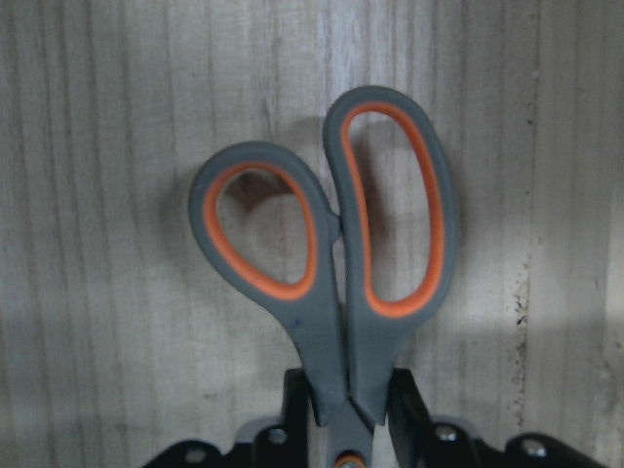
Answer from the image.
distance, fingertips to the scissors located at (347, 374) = 20 millimeters
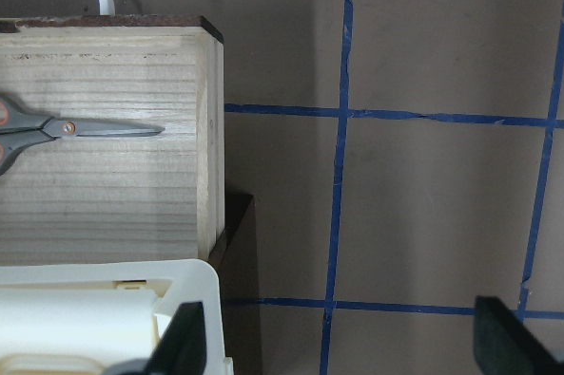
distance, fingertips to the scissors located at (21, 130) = 364 millimeters
